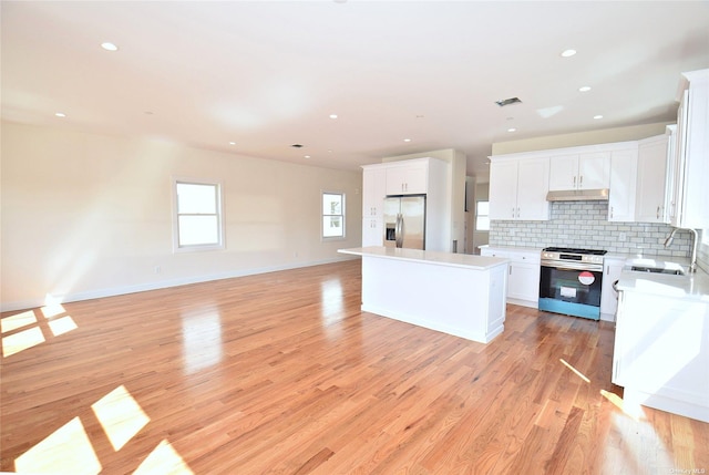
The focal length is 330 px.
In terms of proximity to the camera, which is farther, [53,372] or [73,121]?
[73,121]

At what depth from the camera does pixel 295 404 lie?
2.46 metres

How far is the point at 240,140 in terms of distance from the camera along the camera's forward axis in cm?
577

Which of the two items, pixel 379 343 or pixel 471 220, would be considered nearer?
pixel 379 343

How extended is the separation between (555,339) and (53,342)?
552cm

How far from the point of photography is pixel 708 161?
2.32 meters

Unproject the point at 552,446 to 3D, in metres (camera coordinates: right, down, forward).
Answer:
(1.20, 1.27, 2.02)

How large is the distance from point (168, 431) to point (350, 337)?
2.01 meters

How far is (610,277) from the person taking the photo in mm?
4242

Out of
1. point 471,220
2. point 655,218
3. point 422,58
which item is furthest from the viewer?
point 471,220

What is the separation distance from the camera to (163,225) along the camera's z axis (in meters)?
6.24

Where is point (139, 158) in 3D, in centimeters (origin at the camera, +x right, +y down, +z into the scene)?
(-379, -138, 587)

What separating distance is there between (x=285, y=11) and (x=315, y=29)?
263 mm

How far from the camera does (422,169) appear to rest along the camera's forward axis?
239 inches

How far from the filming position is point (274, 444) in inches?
80.2

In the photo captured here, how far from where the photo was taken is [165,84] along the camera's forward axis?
3.31 metres

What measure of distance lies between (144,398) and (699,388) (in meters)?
3.96

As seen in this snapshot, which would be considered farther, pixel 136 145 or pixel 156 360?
pixel 136 145

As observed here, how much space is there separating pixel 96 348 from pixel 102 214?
9.60ft

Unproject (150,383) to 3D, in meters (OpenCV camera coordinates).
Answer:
(-1.70, 1.21, 2.77)

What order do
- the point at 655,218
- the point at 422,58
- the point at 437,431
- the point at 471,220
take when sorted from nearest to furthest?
the point at 437,431 < the point at 422,58 < the point at 655,218 < the point at 471,220

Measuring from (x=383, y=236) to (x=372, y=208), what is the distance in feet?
2.08

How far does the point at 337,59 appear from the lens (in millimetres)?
2736
